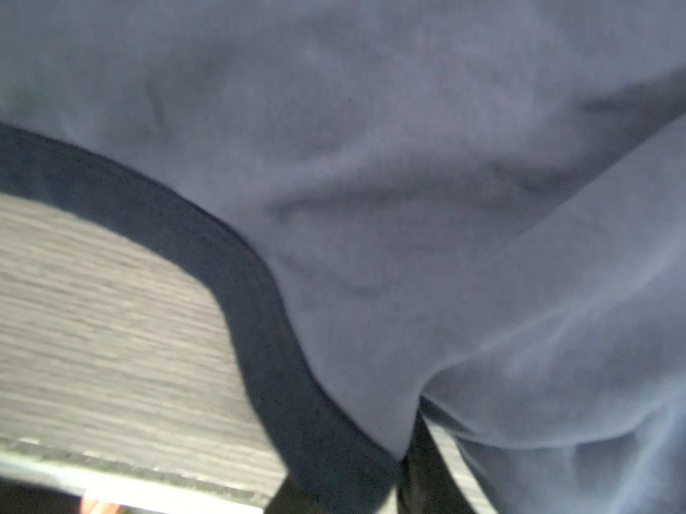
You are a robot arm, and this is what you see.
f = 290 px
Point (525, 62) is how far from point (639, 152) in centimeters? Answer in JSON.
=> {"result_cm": 3.5}
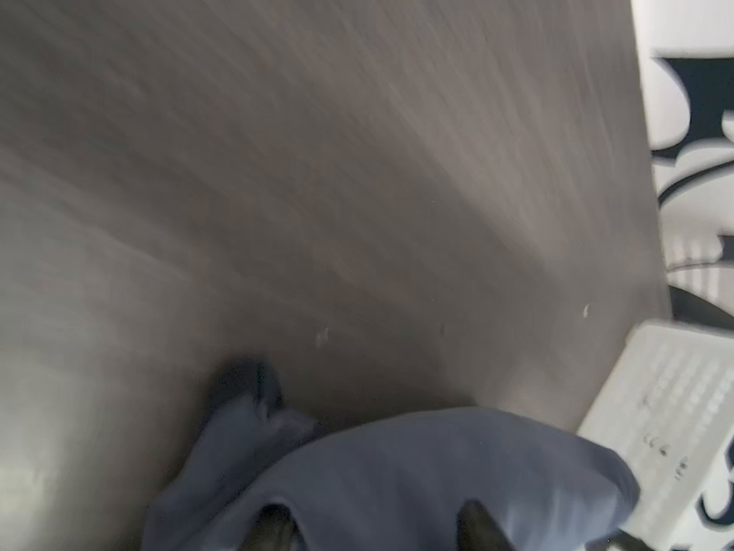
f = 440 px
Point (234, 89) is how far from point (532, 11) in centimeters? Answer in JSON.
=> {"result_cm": 13.6}
